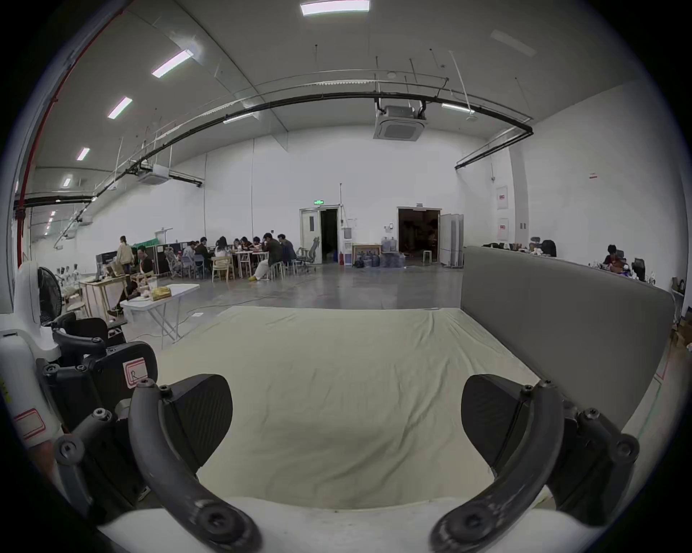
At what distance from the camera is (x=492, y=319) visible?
102.8 centimetres

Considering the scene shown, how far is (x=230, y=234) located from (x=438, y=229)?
8.09 m

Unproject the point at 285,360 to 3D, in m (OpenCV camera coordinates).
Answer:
(-0.295, 0.408, 0.914)

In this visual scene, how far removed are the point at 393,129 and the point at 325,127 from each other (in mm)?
4099

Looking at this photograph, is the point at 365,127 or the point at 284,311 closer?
the point at 284,311

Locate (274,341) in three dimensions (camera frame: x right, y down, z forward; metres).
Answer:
(-0.414, 0.371, 1.097)

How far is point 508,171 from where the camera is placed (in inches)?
206.14

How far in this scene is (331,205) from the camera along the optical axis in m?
6.93

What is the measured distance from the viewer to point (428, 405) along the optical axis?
598 mm

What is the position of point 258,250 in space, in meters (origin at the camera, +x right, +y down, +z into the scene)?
(-2.276, -0.677, 5.005)

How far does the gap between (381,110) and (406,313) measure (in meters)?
3.87

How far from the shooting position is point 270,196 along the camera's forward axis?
22.754ft

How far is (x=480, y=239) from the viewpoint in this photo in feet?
22.12

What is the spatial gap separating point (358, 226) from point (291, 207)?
2.53 m

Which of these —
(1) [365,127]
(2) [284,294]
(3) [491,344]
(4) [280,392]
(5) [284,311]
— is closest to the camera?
(4) [280,392]

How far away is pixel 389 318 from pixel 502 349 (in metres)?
0.79

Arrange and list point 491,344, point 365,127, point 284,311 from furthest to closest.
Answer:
point 365,127
point 284,311
point 491,344

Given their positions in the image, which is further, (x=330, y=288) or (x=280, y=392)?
(x=330, y=288)

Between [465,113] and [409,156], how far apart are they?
8.592 ft

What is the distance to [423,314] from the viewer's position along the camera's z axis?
1.44 meters

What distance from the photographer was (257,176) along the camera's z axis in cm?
676.4

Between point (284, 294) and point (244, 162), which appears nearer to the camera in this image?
point (284, 294)

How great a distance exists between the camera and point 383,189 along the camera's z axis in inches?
263.94
